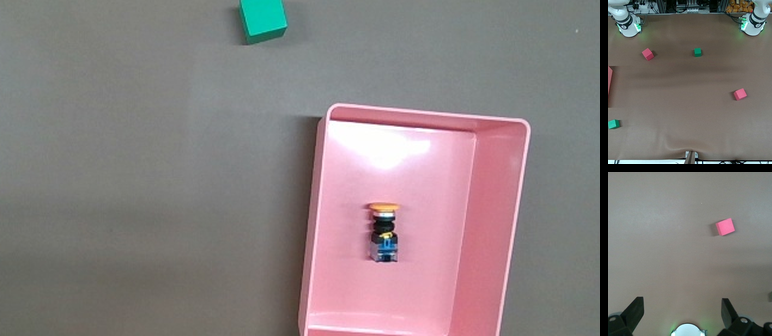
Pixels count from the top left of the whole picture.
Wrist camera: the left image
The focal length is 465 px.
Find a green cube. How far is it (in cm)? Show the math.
Position in the image: (261, 14)
Endpoints: (241, 21), (284, 10)
Size in the image = √((284 − 241)² + (21 − 10)²) = 44 px
Actual size ≈ 5.5 cm
Depth = focal length × actual size ÷ size in the image = 465 × 5.5 ÷ 44 = 58.1 cm
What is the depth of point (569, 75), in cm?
62.6
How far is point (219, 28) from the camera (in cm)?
61.7
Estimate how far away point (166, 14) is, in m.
0.61
